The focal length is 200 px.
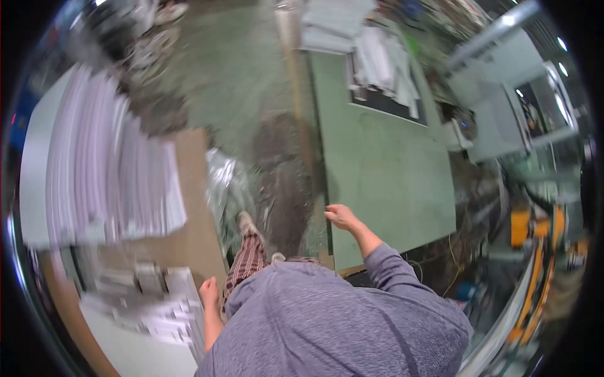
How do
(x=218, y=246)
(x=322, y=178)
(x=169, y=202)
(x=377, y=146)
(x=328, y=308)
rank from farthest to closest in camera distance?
(x=322, y=178) → (x=377, y=146) → (x=218, y=246) → (x=169, y=202) → (x=328, y=308)

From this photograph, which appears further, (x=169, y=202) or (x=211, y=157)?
(x=211, y=157)

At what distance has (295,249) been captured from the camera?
1157mm

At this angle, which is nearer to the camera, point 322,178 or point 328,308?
point 328,308

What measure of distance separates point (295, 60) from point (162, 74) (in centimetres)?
98.7

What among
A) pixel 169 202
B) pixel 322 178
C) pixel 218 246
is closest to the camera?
pixel 169 202

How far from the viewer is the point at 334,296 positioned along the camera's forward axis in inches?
8.54

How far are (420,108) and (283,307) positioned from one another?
1618 millimetres

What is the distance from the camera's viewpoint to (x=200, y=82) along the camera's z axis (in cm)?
108.0

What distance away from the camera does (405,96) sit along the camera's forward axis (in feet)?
3.941

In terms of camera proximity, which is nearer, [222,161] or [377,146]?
[222,161]

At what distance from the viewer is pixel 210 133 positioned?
1.026 metres

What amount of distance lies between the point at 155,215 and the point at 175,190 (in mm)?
183

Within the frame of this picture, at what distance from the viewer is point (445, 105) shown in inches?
53.89

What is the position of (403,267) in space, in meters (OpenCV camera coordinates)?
(0.204, 0.163, 0.322)

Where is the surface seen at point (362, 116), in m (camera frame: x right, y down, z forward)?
(0.365, -0.413, 1.071)

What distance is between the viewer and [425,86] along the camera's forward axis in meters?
1.329

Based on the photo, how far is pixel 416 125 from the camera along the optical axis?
1201mm

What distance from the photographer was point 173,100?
3.284 ft

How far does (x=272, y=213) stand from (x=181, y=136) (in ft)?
2.344

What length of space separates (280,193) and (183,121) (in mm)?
784

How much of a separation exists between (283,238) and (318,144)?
622 millimetres

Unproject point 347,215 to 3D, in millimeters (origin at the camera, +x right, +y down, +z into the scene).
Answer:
(130, 82, 523)
